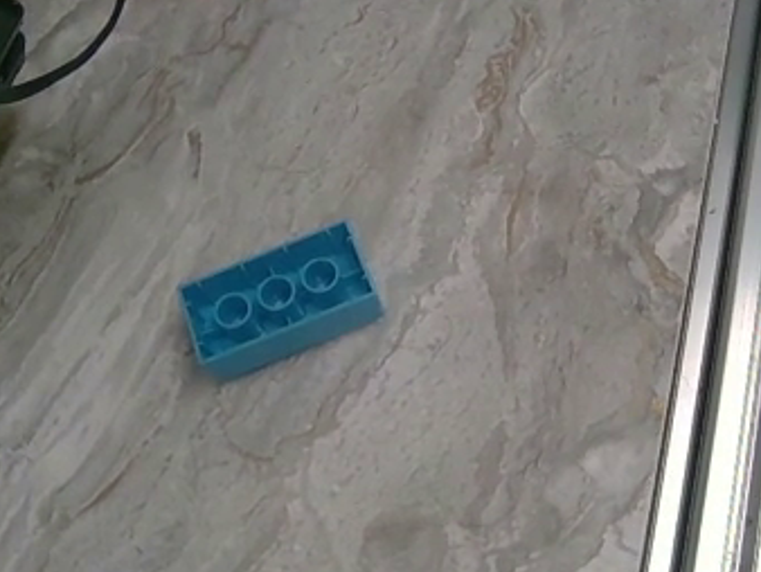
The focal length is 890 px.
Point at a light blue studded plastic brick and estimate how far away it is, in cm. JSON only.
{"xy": [305, 293], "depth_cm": 30.5}
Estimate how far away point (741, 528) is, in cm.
28.0
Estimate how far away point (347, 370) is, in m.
0.312
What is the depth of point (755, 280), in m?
0.309
